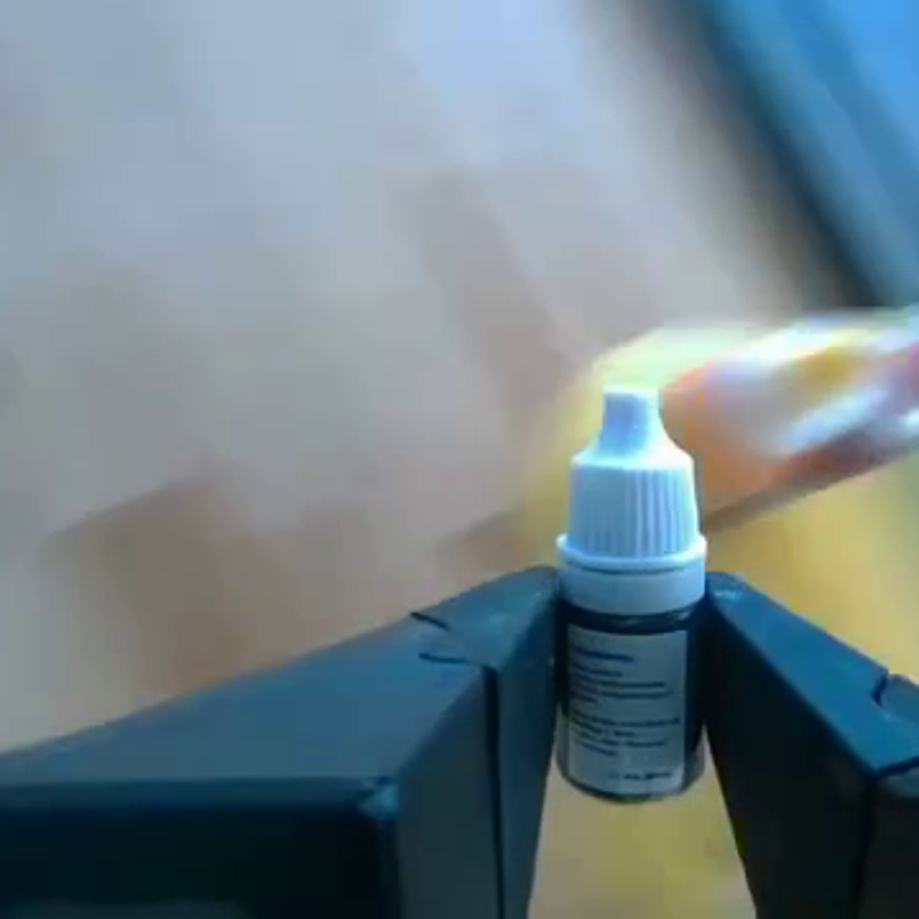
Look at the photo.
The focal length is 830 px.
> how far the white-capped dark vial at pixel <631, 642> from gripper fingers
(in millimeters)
16 mm.
